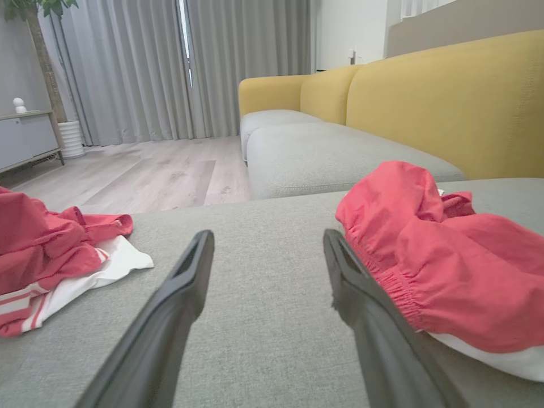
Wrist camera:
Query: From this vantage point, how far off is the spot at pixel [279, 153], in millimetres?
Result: 933 mm
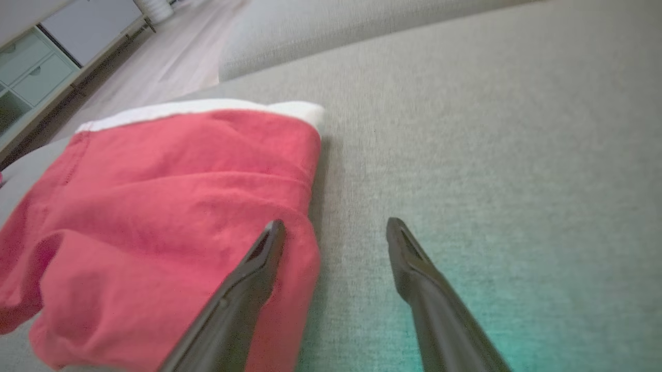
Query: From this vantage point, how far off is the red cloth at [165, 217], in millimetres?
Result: 102 mm
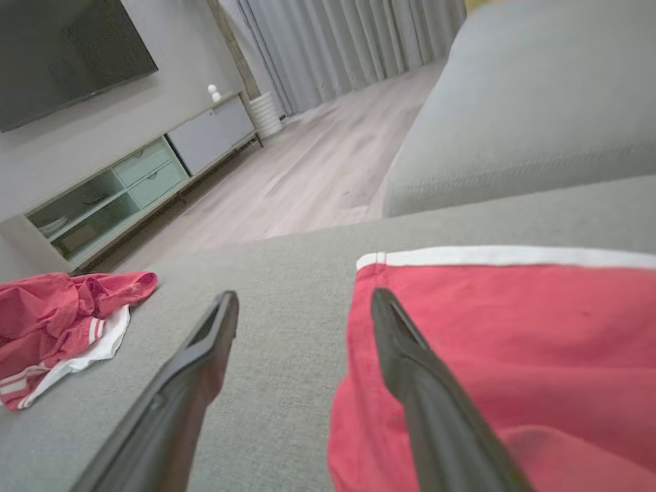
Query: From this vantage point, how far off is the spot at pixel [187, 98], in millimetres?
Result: 2803 mm
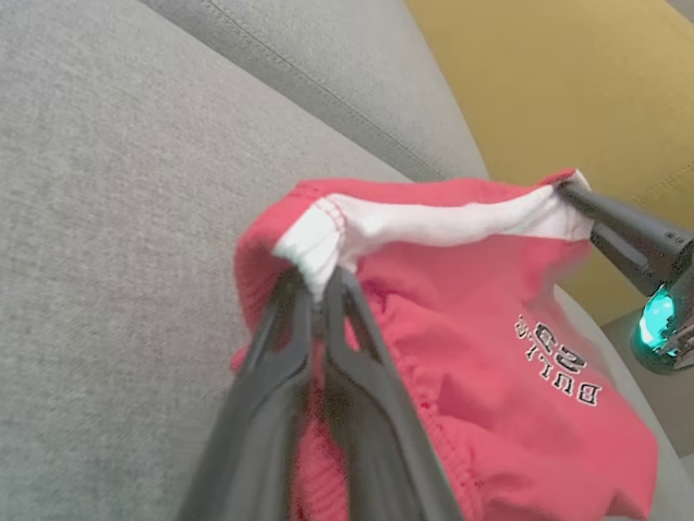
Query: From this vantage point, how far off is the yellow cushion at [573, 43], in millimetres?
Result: 816 mm
